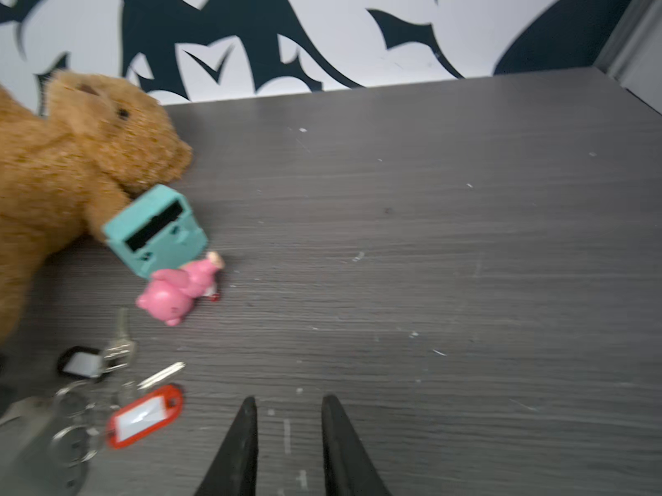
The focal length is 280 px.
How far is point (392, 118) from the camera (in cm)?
37.3
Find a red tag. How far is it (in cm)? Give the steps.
Pixel: (153, 412)
Edges: (135, 401), (152, 432)
Apparent size = √((152 − 135)² + (432 − 401)²) = 35 px
Real size ≈ 2.2 cm
Depth = focal length × real size / apparent size = 280 × 2.2 / 35 = 17.6 cm
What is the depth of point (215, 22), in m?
0.428
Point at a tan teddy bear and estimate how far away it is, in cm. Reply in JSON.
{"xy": [40, 178], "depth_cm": 24.7}
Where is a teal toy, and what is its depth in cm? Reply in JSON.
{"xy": [156, 236], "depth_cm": 22.4}
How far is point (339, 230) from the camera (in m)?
0.263
